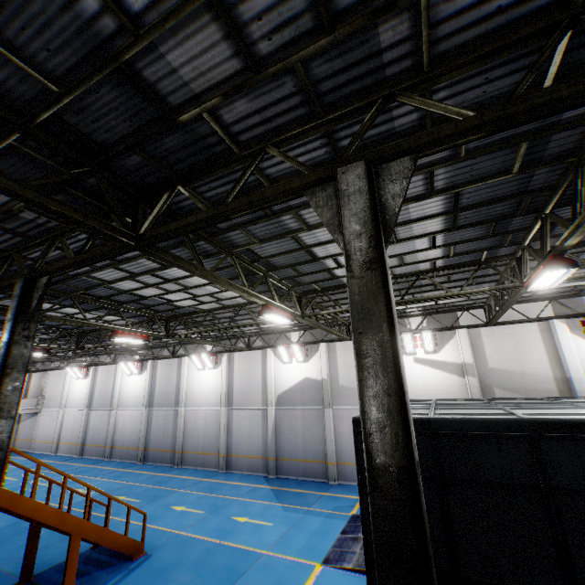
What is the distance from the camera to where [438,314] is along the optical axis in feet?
55.1

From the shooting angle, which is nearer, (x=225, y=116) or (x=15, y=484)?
(x=225, y=116)

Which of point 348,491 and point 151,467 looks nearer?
point 348,491

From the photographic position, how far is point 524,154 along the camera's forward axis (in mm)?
5184

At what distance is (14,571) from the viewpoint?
9555 mm

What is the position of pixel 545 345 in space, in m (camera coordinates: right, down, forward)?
(12.39, 2.58, 14.34)

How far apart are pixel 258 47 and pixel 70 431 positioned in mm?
35970

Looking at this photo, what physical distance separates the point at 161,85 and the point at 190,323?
47.2 feet

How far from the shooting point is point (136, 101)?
13.0ft

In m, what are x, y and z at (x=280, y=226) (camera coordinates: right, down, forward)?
(-0.30, -1.63, 7.20)

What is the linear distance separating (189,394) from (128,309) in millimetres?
12031

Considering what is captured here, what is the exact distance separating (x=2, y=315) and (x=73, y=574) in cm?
1184

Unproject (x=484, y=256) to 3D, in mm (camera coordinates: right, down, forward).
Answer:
(6121, -1149, 9305)

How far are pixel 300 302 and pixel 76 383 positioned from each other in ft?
96.4

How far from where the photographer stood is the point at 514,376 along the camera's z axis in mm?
14547

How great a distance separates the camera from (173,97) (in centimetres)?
393

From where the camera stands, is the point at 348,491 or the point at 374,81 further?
the point at 348,491

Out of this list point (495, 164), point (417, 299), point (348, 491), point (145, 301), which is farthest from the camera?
point (348, 491)

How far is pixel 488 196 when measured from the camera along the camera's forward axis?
6379 millimetres

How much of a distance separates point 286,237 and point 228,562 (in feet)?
34.9

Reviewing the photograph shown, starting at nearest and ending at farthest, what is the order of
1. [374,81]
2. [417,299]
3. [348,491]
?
[374,81]
[417,299]
[348,491]

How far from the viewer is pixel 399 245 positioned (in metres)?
8.48

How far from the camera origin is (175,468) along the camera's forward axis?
2141 cm
